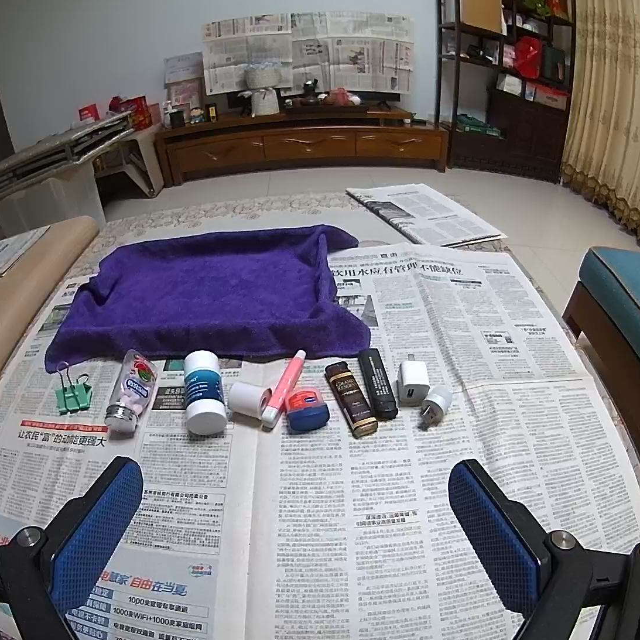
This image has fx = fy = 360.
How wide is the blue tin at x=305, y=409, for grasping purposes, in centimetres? About 3.4 centimetres.
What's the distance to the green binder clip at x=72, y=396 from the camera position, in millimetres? Maybe 331 millimetres.
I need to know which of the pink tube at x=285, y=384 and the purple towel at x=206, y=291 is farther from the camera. That's the purple towel.
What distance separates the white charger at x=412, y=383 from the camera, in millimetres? Maybe 300 millimetres.
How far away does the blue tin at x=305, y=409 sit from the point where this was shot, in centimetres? 29.6 centimetres.
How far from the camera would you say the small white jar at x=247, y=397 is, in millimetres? The camera is 302 millimetres from the small white jar at x=247, y=397.
